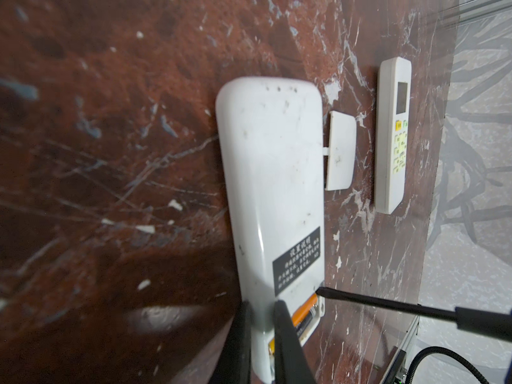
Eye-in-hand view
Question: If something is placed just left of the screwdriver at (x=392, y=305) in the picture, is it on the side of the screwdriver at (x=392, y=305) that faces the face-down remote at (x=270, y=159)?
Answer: yes

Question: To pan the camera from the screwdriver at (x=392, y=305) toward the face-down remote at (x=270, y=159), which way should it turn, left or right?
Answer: left

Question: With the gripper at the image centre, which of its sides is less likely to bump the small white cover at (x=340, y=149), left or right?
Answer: left

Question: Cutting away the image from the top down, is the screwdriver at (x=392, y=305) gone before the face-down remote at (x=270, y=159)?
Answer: no

